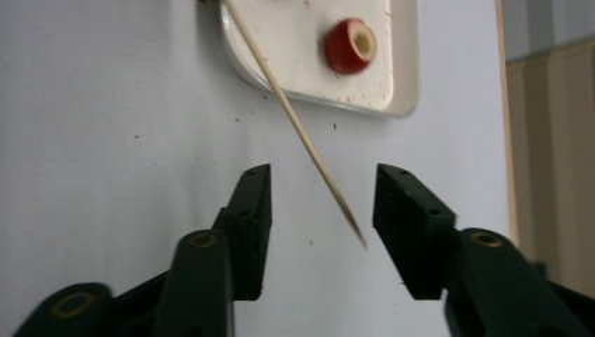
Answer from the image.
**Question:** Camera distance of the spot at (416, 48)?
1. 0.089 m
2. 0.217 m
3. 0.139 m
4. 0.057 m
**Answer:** 2

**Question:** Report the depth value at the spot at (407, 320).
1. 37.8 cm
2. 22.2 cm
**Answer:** 2

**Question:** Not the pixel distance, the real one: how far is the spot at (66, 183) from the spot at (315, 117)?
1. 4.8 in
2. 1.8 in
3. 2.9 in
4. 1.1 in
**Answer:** 1

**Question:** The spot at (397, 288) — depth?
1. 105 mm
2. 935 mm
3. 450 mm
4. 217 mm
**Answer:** 4

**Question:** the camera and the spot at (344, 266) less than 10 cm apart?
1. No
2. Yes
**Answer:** 1

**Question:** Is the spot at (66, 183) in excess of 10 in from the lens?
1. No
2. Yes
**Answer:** 1

